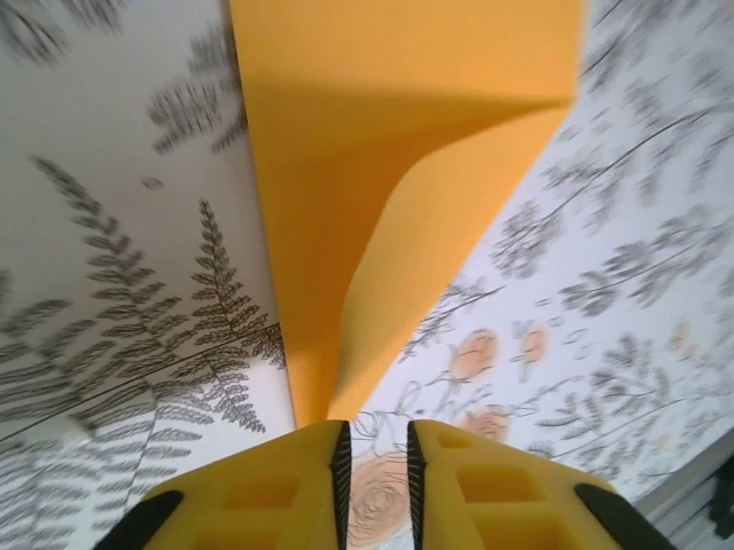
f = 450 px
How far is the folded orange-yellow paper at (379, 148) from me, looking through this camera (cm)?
Maybe 10 cm.
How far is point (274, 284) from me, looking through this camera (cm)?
Maybe 11 cm.
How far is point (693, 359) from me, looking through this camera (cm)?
Maybe 22 cm.
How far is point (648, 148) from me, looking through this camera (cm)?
Maybe 15 cm.
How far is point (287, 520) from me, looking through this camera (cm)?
Maybe 6 cm.
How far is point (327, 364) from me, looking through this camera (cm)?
Maybe 12 cm.
